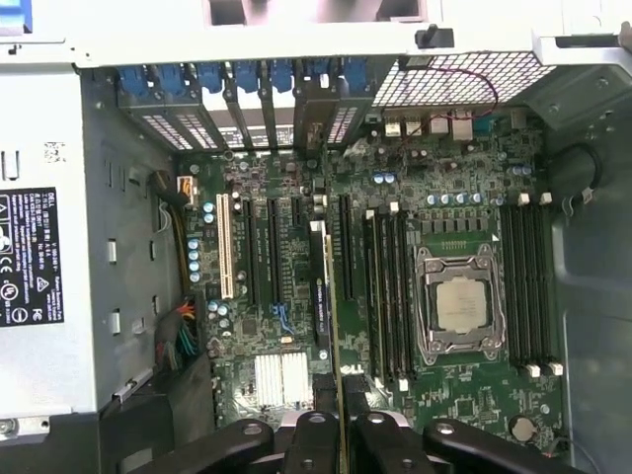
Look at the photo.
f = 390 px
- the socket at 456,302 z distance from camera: 336 millimeters
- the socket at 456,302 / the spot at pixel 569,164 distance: 148 millimeters
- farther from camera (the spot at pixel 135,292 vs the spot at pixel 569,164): the spot at pixel 569,164
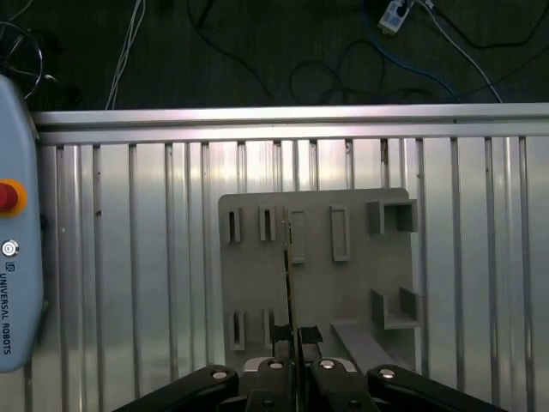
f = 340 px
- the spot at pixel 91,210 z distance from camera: 372 millimeters
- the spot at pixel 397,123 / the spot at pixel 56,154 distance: 382 millimeters
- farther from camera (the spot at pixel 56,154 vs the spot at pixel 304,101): the spot at pixel 304,101
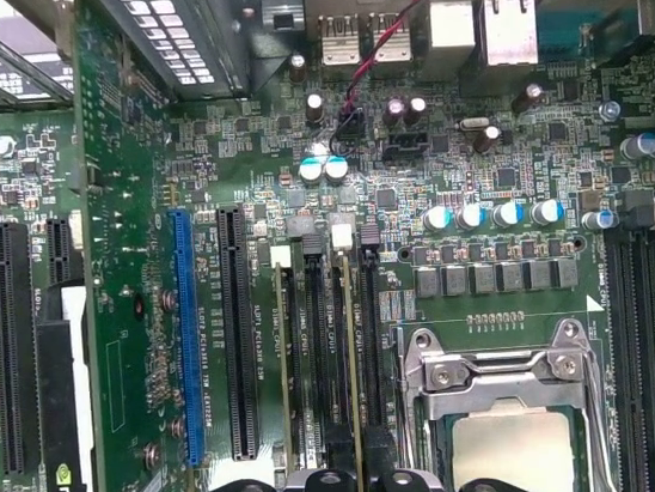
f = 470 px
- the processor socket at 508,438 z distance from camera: 168 millimeters
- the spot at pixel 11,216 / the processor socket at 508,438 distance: 202 millimeters
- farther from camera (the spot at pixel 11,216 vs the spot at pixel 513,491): the spot at pixel 11,216
